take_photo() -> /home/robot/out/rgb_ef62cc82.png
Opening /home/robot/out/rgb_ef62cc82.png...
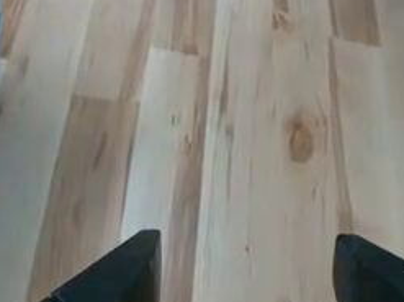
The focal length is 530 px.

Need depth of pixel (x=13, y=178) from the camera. 313 millimeters
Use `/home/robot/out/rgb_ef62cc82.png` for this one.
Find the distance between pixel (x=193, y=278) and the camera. 304 millimeters
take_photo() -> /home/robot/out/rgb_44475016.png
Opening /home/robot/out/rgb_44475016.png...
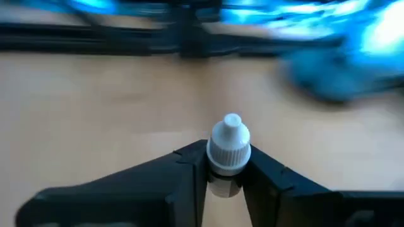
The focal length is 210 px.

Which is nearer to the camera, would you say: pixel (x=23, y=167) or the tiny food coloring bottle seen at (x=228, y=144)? the tiny food coloring bottle seen at (x=228, y=144)
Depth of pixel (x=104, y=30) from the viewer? 357 millimeters
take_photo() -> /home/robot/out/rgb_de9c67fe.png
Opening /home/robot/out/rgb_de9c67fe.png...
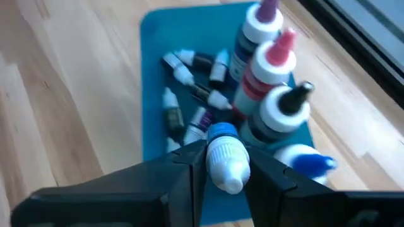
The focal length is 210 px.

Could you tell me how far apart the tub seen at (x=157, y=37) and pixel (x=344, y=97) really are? 218 millimeters
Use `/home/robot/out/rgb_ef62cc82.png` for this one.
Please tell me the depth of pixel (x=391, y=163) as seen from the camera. 373 millimeters
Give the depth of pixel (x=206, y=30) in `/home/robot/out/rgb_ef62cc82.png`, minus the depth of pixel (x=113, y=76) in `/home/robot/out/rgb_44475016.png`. 103 millimeters
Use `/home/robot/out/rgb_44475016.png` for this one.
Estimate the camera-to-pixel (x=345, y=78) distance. 306 millimeters
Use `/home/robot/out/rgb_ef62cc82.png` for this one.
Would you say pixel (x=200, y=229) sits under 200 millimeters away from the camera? no
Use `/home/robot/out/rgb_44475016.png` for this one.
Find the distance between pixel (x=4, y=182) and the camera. 177 millimeters
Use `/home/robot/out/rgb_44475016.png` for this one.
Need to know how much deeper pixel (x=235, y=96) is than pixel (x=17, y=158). 99 millimeters
